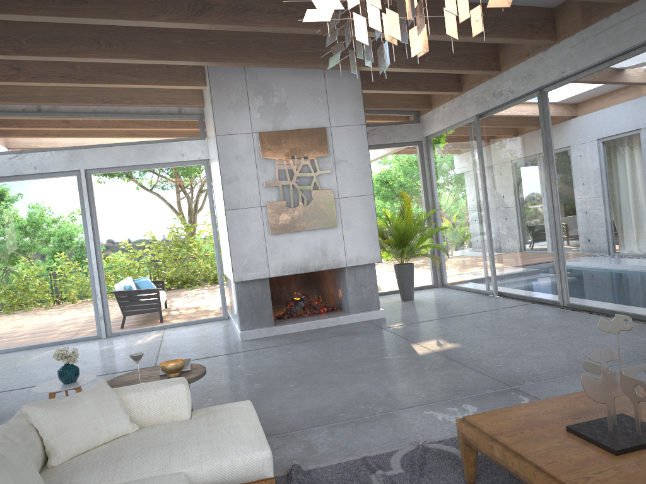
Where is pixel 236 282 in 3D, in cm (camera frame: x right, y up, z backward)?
(-115, -54, -740)

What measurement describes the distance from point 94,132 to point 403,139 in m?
5.20

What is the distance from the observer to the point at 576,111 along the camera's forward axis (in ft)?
21.0

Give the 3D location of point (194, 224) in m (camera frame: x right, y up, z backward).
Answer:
(-2.12, 0.30, -9.24)

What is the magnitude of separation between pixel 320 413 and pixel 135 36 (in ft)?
15.6

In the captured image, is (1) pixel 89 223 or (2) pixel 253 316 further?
(1) pixel 89 223

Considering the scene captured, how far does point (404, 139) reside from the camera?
10040mm

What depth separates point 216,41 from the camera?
660 centimetres

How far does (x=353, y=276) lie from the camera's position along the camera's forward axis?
7.78m

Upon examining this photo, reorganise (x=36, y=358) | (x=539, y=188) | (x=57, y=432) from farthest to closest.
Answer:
1. (x=36, y=358)
2. (x=539, y=188)
3. (x=57, y=432)

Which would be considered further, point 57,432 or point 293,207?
point 293,207

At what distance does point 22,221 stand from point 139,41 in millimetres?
3921

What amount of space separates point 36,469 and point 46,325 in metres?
7.08

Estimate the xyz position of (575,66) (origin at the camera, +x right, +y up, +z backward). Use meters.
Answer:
(2.77, 1.93, -6.15)

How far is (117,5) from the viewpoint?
5229mm

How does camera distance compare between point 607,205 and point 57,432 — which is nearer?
point 57,432

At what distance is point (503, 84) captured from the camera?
7505 millimetres

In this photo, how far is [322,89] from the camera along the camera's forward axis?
7.53 m

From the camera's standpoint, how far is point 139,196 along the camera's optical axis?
356 inches

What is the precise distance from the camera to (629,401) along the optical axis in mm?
2729

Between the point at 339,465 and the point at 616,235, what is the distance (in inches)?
174

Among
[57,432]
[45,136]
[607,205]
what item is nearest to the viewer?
[57,432]

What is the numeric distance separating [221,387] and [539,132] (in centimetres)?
499
